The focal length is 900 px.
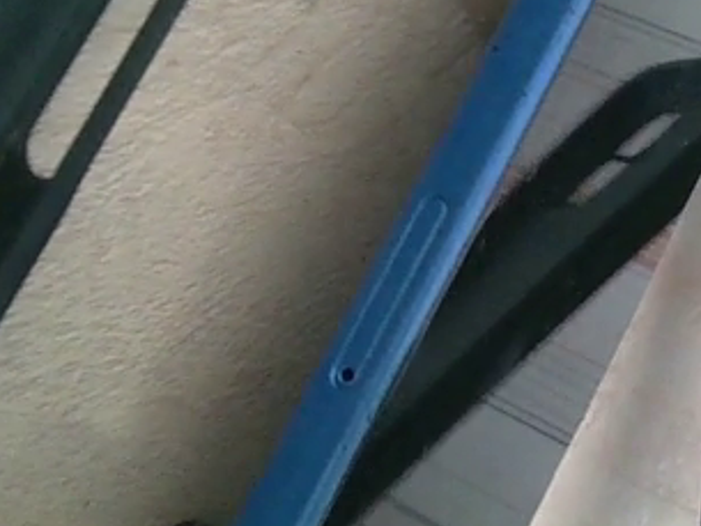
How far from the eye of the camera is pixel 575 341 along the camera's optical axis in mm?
123

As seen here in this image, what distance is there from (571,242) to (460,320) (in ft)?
0.07

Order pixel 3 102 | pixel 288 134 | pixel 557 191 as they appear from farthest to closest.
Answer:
pixel 557 191 > pixel 288 134 > pixel 3 102

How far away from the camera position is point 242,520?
91 millimetres

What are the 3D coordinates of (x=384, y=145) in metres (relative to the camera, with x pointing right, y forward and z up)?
(0.004, 0.101, 0.013)

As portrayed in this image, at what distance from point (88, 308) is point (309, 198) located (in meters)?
0.03

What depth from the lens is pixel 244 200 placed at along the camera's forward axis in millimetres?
90

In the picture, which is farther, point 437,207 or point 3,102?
point 437,207

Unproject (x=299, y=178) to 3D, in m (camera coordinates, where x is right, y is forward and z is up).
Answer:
(-0.005, 0.093, 0.009)

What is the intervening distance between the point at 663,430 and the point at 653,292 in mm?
41

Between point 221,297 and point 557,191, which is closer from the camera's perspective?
point 221,297

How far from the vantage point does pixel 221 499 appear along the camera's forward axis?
0.328 feet

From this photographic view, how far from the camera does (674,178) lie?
0.422 feet

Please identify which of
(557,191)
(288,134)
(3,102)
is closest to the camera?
(3,102)

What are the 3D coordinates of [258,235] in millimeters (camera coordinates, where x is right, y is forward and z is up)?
(-9, 92, 3)

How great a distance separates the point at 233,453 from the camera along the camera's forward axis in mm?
99

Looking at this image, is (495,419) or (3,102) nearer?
(3,102)

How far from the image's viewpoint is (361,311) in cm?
9.2

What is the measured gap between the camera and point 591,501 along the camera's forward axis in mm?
173

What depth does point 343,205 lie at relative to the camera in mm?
99

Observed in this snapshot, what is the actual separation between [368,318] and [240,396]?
0.055ft

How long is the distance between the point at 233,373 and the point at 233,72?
1.22 inches
